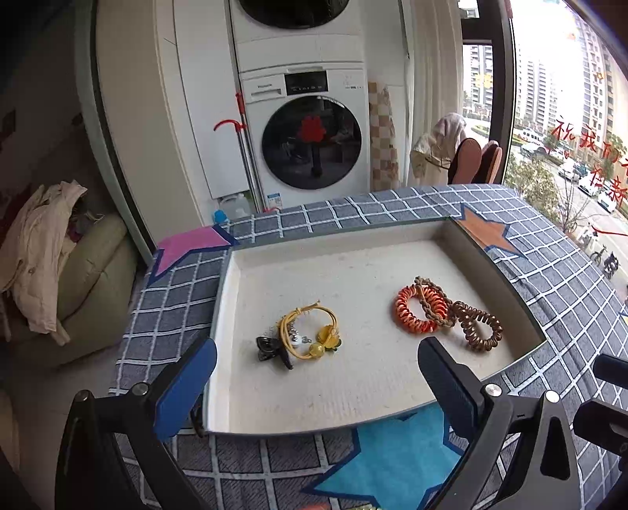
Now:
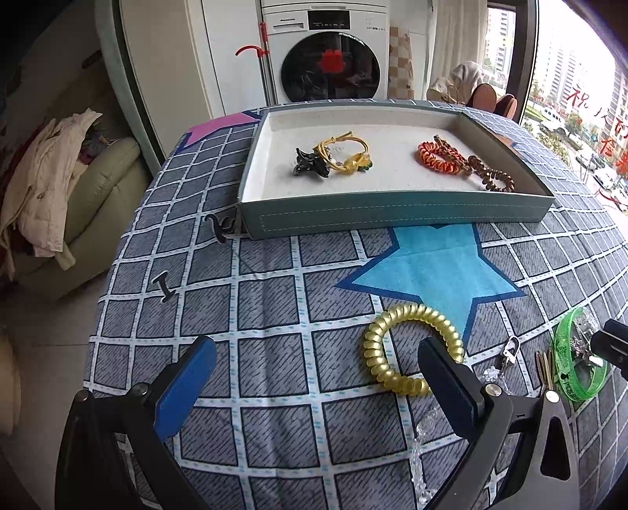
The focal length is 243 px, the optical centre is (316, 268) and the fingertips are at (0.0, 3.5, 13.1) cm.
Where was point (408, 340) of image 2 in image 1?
out of view
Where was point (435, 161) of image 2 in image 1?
[414, 322]
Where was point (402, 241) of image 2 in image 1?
[364, 443]
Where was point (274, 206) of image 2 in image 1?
[239, 433]
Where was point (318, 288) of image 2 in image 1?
[285, 493]
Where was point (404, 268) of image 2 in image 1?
[362, 473]
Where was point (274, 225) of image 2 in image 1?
[243, 437]
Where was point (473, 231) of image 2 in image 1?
[444, 413]
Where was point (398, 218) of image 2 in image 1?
[360, 421]
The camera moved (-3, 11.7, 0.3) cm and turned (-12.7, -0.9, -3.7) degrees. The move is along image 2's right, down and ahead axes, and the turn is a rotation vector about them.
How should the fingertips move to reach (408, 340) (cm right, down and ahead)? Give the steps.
In image 1: out of view, so can't triangulate
Depth ≈ 12.3 cm
Right of the camera ≈ 5.1 cm
Down from the camera ≈ 4.0 cm
From the fingertips = (right, down, depth) − fingertips = (5.1, 4.0, 12.3) − (0.0, 3.5, 13.1) = (5.1, 0.5, -0.8) cm
Between the fingers? no
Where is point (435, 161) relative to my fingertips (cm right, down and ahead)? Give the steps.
In image 1: (414, 322)
Lens distortion: too large to triangulate
Depth ≈ 20.6 cm
Right of the camera ≈ 12.0 cm
Down from the camera ≈ -10.8 cm
From the fingertips = (right, down, depth) − fingertips = (12.0, -10.8, 20.6) − (0.0, 3.5, 13.1) = (12.0, -14.3, 7.5) cm
Between the fingers? no
